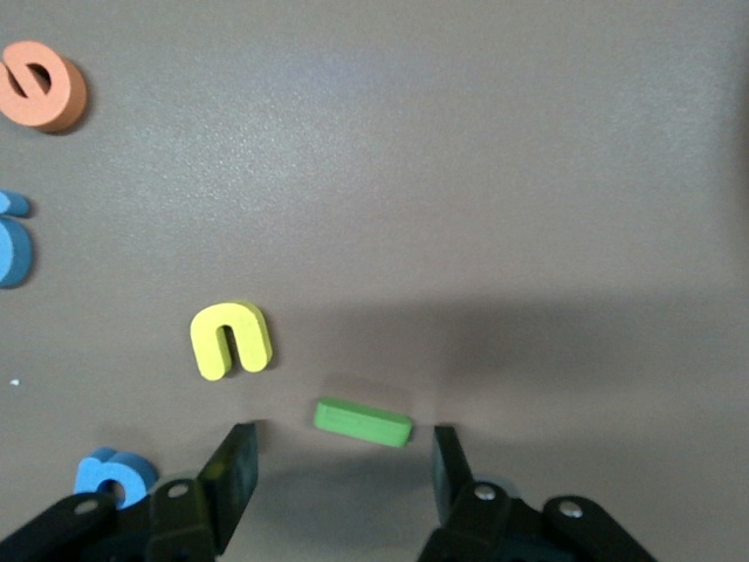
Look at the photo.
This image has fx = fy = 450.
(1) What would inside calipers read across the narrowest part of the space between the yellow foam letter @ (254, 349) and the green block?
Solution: 0.8 in
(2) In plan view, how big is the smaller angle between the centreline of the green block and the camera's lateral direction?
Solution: 14 degrees
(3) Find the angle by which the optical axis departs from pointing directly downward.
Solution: 5 degrees
